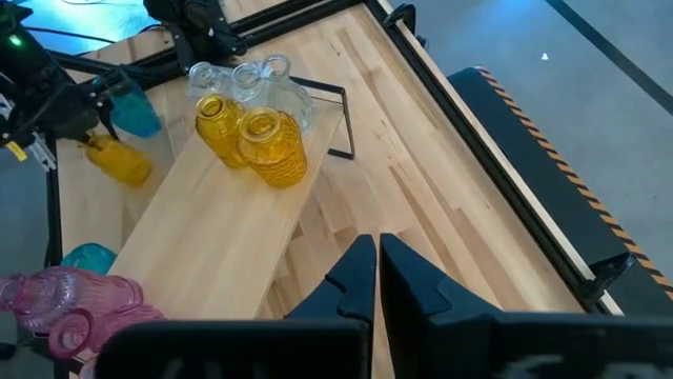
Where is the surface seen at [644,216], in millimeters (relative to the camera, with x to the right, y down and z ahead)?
(1181, 102, 1327)

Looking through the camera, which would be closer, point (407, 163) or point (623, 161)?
point (407, 163)

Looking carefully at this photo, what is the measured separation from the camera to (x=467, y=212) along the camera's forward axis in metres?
0.55

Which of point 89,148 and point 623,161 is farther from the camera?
point 623,161

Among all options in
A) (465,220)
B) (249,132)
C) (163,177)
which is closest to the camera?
(249,132)

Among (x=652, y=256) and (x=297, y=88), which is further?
(x=652, y=256)

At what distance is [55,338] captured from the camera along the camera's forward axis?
27.9cm

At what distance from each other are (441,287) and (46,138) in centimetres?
89.7

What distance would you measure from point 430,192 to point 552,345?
1.789 feet

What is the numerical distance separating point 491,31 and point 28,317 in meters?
2.10

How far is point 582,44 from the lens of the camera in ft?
5.61

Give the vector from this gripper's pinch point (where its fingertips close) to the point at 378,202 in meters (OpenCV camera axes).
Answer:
(0.048, 0.002, 0.460)

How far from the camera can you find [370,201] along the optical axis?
572 millimetres

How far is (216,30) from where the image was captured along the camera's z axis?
716mm

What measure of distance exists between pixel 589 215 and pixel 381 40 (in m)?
1.16

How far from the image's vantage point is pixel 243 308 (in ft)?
1.24

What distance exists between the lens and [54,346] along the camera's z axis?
0.28 metres

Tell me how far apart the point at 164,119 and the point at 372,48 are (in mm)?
453

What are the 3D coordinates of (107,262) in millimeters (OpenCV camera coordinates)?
(-351, 108, 505)

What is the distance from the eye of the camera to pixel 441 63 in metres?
1.77

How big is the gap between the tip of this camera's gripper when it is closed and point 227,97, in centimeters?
33.5

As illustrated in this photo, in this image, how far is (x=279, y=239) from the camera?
1.333 feet

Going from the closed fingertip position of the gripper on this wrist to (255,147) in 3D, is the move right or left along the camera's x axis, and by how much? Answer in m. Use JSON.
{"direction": "left", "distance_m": 0.103}

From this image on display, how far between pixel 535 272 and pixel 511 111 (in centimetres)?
128.2

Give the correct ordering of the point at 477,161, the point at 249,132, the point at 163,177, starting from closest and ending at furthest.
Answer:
the point at 249,132
the point at 477,161
the point at 163,177

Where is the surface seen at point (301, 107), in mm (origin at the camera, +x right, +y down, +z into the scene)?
(-51, -100, 415)

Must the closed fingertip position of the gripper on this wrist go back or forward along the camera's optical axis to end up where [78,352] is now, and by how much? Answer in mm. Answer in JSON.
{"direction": "forward", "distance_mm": 166}
